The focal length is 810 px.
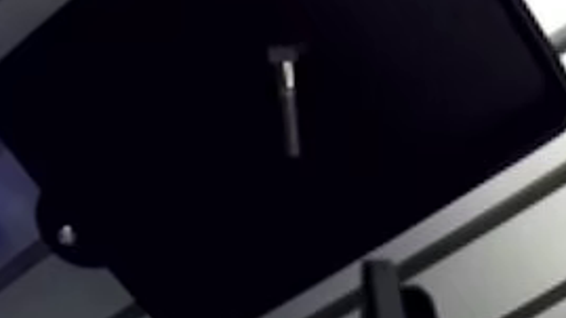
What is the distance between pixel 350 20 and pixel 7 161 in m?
0.16

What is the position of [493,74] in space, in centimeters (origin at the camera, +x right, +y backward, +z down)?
(8.1, -30.5, -3.3)

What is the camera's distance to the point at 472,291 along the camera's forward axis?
13.64 inches

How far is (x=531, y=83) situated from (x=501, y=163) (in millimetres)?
34

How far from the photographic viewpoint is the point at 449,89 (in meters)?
0.31

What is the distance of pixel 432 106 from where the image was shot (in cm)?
31.1

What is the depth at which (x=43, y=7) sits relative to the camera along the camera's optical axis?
0.32 meters

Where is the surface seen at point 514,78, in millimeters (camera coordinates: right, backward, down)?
(90, -304, -31)

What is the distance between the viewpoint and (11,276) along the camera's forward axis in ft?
1.21

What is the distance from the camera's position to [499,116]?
310mm

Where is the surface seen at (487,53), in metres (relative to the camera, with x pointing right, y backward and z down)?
(0.078, -0.302, -0.041)

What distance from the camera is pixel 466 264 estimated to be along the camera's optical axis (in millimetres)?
343

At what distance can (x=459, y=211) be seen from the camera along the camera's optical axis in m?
0.33

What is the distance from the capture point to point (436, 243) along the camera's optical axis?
0.35 meters
